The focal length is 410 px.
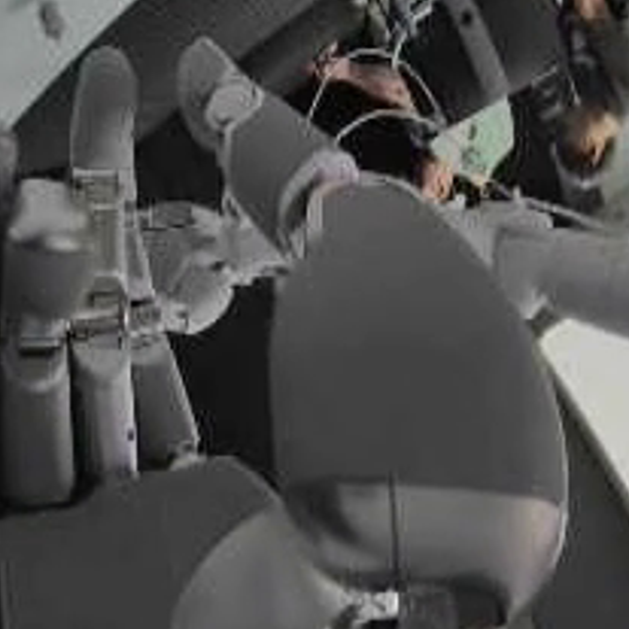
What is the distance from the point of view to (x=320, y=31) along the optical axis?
1.254 metres

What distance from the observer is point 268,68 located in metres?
1.349

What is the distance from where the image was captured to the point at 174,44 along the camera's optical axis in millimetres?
412

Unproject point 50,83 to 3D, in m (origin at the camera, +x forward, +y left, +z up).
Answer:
(0.284, 0.233, 0.164)

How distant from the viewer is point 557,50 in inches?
42.28

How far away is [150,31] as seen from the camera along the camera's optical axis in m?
0.339

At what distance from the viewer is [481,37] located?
1.060 meters

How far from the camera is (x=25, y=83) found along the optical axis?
24.8 centimetres

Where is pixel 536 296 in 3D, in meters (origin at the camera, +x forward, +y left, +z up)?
(0.453, -0.259, 0.008)

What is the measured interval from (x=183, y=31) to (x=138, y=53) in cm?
6.0

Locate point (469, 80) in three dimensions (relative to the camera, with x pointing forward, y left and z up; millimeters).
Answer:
(1119, -491, 531)

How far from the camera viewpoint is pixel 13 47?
194 millimetres

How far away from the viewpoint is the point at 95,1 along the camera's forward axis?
0.730 ft
